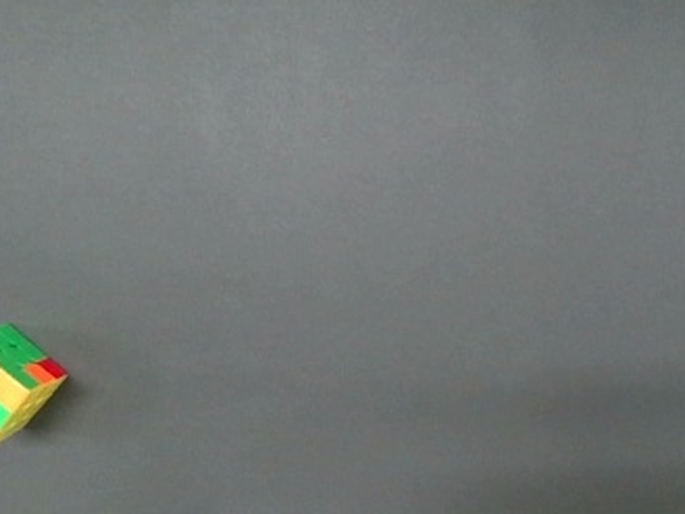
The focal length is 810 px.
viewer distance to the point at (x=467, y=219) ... 55.1 cm
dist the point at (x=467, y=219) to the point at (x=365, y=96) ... 10.6 cm
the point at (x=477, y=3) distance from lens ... 54.1 cm
